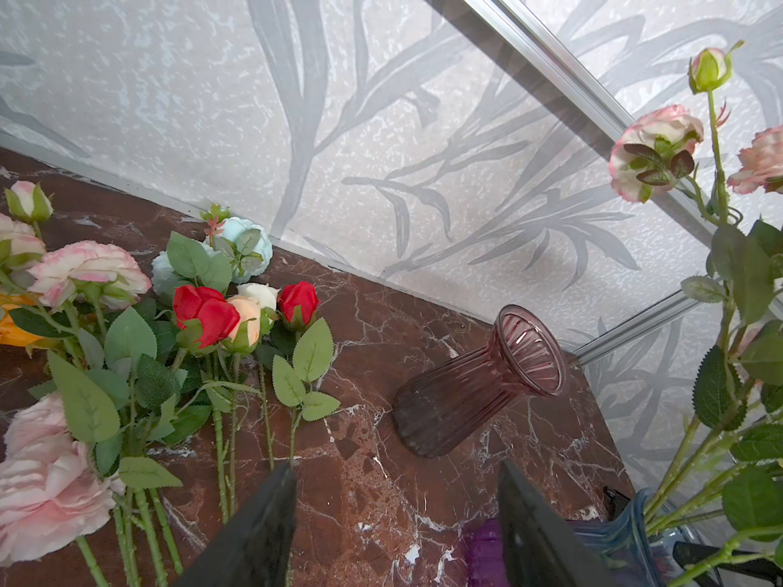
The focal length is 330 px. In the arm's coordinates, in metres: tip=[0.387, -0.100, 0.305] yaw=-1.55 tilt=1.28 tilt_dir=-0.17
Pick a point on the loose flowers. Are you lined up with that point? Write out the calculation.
Loose flowers: pixel (207, 314)
Spot straight below the gripper: (203, 581)
Gap right in the picture ≈ -0.074 m
Gap up in the picture ≈ 0.172 m
Picture right, in the arm's axes = (cos(yaw), sin(yaw)) = (cos(-1.55), sin(-1.55)) = (0.021, -1.000)
Picture up, in the arm's axes = (-sin(yaw), cos(yaw)) = (1.000, 0.021)
Move = gap right * picture right + gap up * picture up = -0.074 * (0.021, -1.000) + 0.172 * (1.000, 0.021) = (0.170, 0.078) m
New position = tip + move = (0.387, -0.100) + (0.170, 0.078) = (0.557, -0.022) m
Length of the move = sqrt(0.170^2 + 0.078^2) = 0.187 m
Lined up (within 0.02 m)? 0.187 >= 0.02, so no
